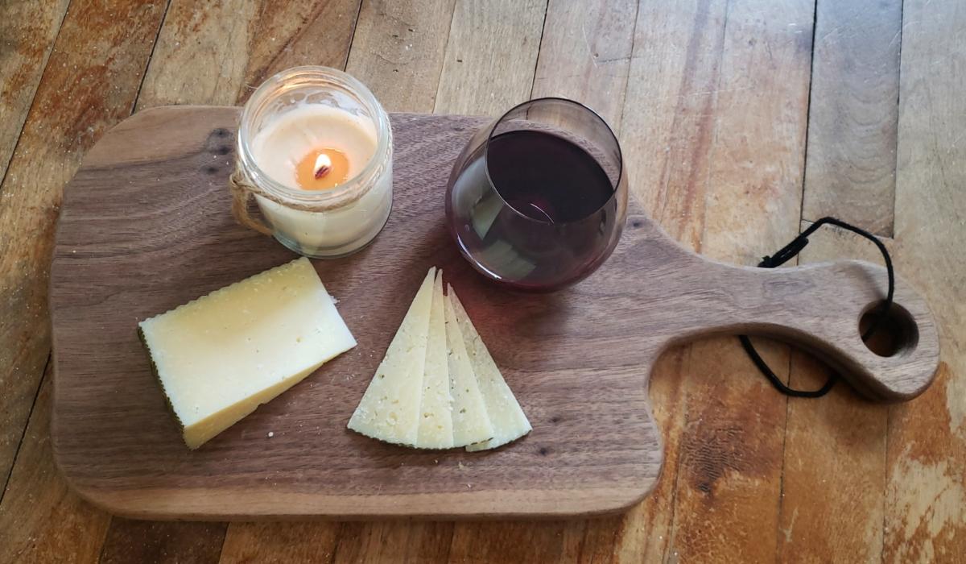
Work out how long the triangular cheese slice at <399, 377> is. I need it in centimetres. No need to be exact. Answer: 8 cm
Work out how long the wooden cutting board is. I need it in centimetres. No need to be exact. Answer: 42 cm
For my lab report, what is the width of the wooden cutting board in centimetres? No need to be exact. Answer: 19 cm
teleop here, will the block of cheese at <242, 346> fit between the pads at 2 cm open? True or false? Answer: False
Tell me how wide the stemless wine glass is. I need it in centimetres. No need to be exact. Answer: 9 cm
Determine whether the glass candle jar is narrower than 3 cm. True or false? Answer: False
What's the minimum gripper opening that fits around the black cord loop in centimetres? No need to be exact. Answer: 7 cm
